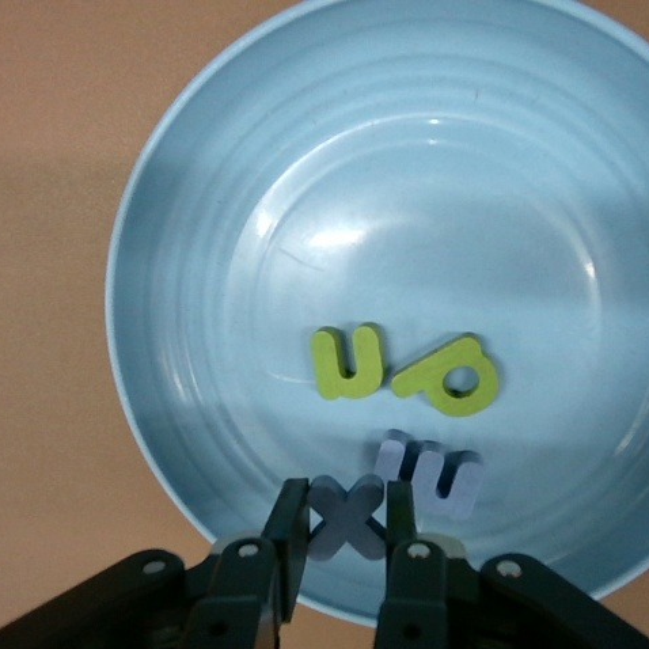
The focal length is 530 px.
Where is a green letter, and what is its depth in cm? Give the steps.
Location: (337, 380)
Opposite edges: (314, 365), (381, 358)
Span in the image = √((381 - 314)² + (365 - 358)²) = 67 px
Real span ≈ 2.3 cm
Depth = focal length · real span / span in the image = 530 · 2.3 / 67 = 18.2 cm
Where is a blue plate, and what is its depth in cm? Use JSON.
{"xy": [433, 170], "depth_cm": 16.8}
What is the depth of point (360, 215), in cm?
17.4
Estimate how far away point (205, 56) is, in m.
0.18
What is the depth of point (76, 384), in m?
0.21
